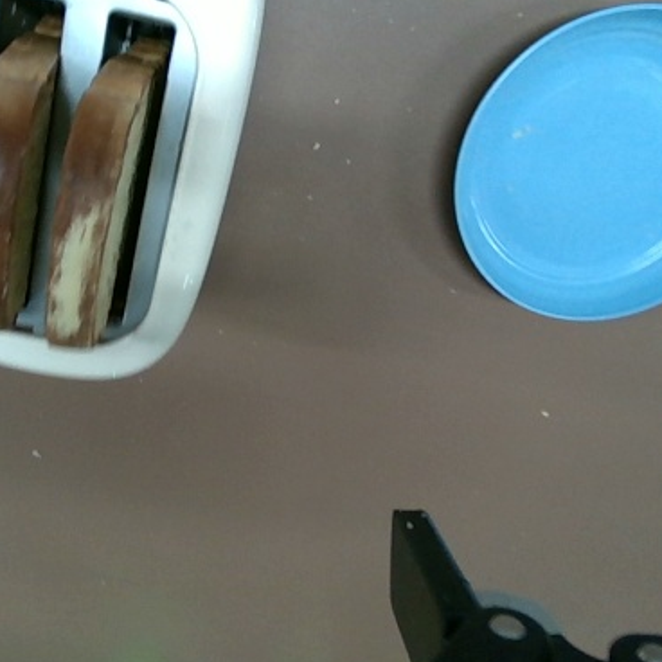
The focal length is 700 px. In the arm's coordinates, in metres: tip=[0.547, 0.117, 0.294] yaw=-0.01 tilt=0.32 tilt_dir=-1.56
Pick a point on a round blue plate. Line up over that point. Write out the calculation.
Round blue plate: pixel (619, 153)
Spot straight below the gripper: (204, 272)
Offset right in the image: about 0.258 m
Offset up in the image: about 0.008 m
Image right, in the arm's axes = (cos(yaw), sin(yaw)) = (cos(-0.01), sin(-0.01)) = (1.000, -0.010)
Image up, in the arm's axes = (-sin(yaw), cos(yaw)) = (0.010, 1.000)
Move = offset right * image right + offset up * image up = 0.258 * (1.000, -0.010) + 0.008 * (0.010, 1.000) = (0.258, 0.005) m
New position = tip + move = (0.547, 0.117) + (0.258, 0.005) = (0.805, 0.122) m
Distance to move = sqrt(0.258^2 + 0.005^2) = 0.258 m
Lined up before the move (within 0.02 m)? 0.258 >= 0.02, so no
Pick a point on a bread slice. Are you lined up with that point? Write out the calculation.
Bread slice: pixel (4, 150)
Spot straight below the gripper: (204, 272)
Offset right in the image: about -0.061 m
Offset up in the image: about 0.068 m
Image right, in the arm's axes = (cos(yaw), sin(yaw)) = (cos(-0.01), sin(-0.01)) = (1.000, -0.010)
Image up, in the arm's axes = (-sin(yaw), cos(yaw)) = (0.010, 1.000)
Move = offset right * image right + offset up * image up = -0.061 * (1.000, -0.010) + 0.068 * (0.010, 1.000) = (-0.060, 0.069) m
New position = tip + move = (0.547, 0.117) + (-0.060, 0.069) = (0.487, 0.186) m
Distance to move = sqrt((-0.060)^2 + 0.069^2) = 0.091 m
Lined up (within 0.02 m)? 0.091 >= 0.02, so no
